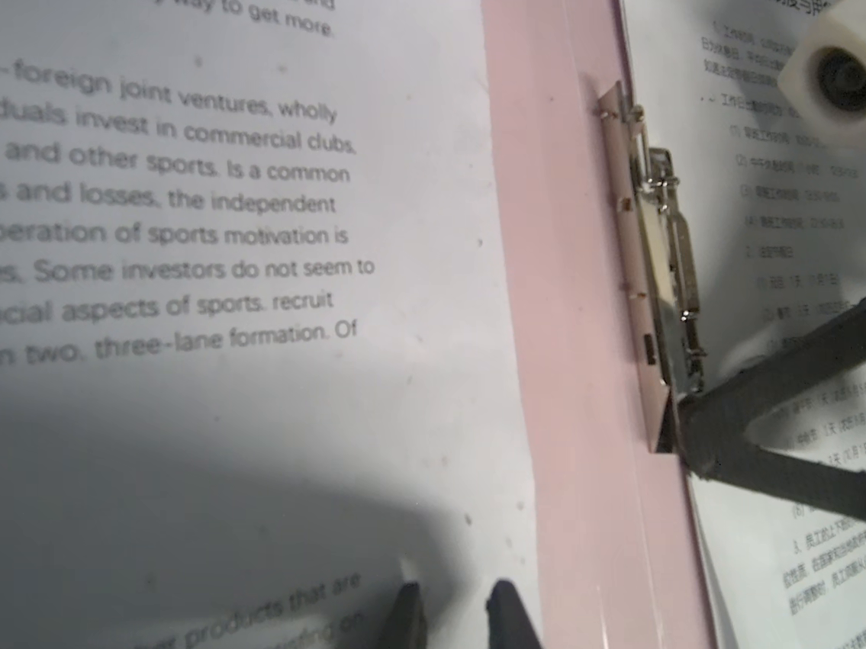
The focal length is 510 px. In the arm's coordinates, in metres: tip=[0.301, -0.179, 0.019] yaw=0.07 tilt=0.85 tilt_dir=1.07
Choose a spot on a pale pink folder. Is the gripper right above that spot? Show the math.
Pale pink folder: pixel (561, 258)
Going straight down, the gripper lands at: (437, 610)
Error right in the picture ~ 0.034 m
Error up in the picture ~ 0.071 m
Picture right, in the arm's axes = (cos(yaw), sin(yaw)) = (cos(0.07), sin(0.07)) = (0.998, 0.070)
Picture up, in the arm's axes = (-sin(yaw), cos(yaw)) = (-0.070, 0.998)
Move = error right * picture right + error up * picture up = 0.034 * (0.998, 0.070) + 0.071 * (-0.070, 0.998) = (0.029, 0.073) m
Target = tip + move = (0.301, -0.179) + (0.029, 0.073) = (0.330, -0.106) m
Distance to move = sqrt(0.029**2 + 0.073**2) = 0.079 m
Lined up (within 0.02 m)? 0.079 >= 0.02, so no
